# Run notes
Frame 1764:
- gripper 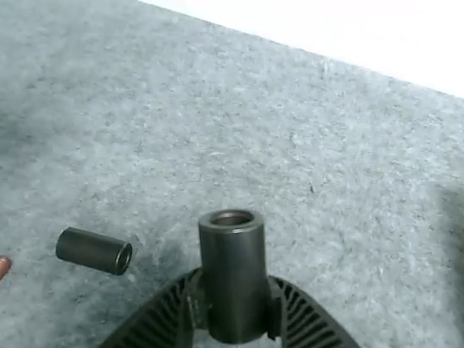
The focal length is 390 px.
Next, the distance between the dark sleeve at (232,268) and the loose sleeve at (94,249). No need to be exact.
12 centimetres
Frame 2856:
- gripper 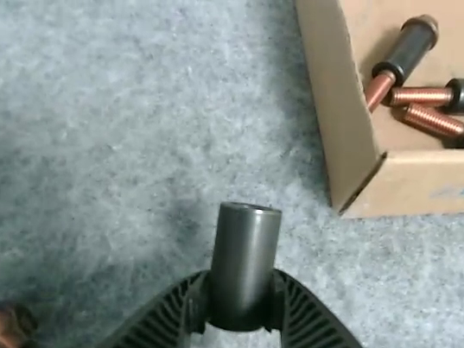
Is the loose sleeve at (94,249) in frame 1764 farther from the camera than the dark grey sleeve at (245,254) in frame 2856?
yes
